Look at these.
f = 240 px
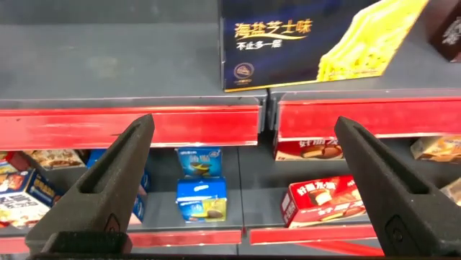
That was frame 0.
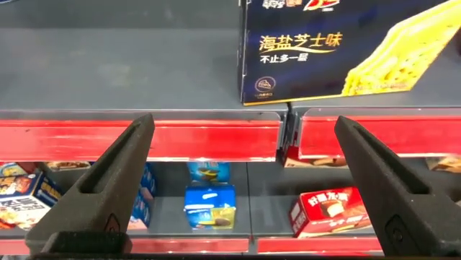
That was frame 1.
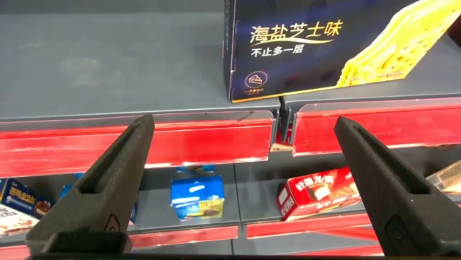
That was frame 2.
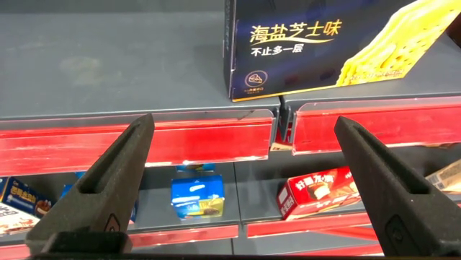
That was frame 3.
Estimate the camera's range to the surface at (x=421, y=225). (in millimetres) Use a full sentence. From the viewpoint of this photo, the surface at (x=421, y=225) is 67 millimeters away.
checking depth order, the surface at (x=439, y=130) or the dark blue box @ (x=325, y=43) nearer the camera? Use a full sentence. Of the surface at (x=439, y=130) and the dark blue box @ (x=325, y=43), the camera is closer to the dark blue box @ (x=325, y=43).
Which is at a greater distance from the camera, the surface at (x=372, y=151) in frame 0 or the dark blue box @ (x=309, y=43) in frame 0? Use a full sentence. Ranking the surface at (x=372, y=151) in frame 0 and the dark blue box @ (x=309, y=43) in frame 0 by depth, the farther comes out as the dark blue box @ (x=309, y=43) in frame 0.
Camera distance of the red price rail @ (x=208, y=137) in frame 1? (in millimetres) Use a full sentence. The distance between the camera and the red price rail @ (x=208, y=137) in frame 1 comes out to 210 millimeters.
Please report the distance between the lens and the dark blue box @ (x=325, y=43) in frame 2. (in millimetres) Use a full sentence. The depth of the dark blue box @ (x=325, y=43) in frame 2 is 160 millimeters.
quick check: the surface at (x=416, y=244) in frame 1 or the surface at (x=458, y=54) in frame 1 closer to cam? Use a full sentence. Of the surface at (x=416, y=244) in frame 1 and the surface at (x=458, y=54) in frame 1, the one in front from the camera's view is the surface at (x=416, y=244) in frame 1.
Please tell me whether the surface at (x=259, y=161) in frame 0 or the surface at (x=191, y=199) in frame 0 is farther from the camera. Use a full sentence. When the surface at (x=259, y=161) in frame 0 and the surface at (x=191, y=199) in frame 0 are compared by camera distance, the farther is the surface at (x=259, y=161) in frame 0.
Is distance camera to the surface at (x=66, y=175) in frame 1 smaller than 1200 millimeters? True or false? true
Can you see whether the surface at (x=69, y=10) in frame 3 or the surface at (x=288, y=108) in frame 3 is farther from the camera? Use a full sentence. Of the surface at (x=69, y=10) in frame 3 and the surface at (x=288, y=108) in frame 3, the more remote from the camera is the surface at (x=69, y=10) in frame 3.
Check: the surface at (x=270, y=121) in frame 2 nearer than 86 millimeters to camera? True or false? false
